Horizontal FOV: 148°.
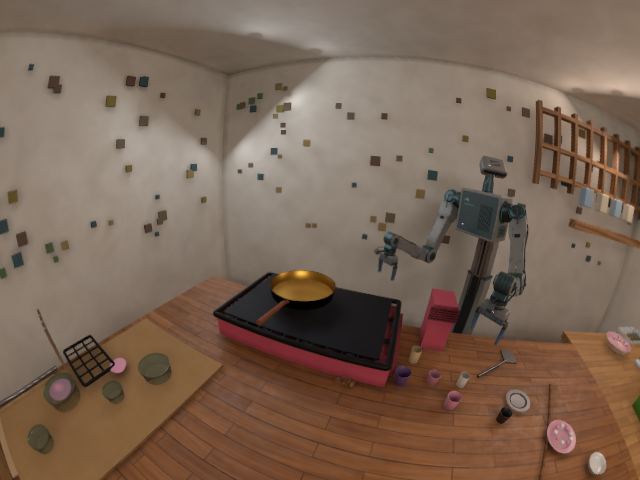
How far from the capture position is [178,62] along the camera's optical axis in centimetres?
157.8

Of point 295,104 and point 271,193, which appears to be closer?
point 295,104

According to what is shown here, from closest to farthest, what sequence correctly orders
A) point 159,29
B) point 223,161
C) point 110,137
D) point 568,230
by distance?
point 159,29, point 110,137, point 568,230, point 223,161

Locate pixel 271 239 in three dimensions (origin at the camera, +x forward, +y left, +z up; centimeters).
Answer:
(255.1, 50.7, 0.5)

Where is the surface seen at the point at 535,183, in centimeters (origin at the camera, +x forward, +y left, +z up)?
(139.2, -170.2, 44.6)

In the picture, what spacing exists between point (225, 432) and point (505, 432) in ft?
3.29

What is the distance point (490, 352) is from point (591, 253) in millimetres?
1885

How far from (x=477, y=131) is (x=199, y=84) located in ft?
8.46

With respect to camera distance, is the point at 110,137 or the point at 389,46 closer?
the point at 110,137

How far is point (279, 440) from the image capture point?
0.60m

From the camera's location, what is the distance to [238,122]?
232.5 cm

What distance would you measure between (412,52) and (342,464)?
2489 mm

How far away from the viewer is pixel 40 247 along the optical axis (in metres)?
0.85

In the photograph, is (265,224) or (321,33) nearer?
(321,33)

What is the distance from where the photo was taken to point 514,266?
0.91 m

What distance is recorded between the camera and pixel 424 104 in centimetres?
169.7

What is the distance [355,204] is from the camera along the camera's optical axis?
214.4 centimetres

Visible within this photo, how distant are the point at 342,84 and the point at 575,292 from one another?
121.72 inches

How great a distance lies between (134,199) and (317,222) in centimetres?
165.4

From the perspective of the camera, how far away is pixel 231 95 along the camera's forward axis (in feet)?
7.44

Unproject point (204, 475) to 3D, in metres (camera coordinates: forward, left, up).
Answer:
(0.425, 0.335, -0.683)

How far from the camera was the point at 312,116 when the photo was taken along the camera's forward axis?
2.05 metres

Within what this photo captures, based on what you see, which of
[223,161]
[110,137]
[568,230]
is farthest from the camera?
[223,161]
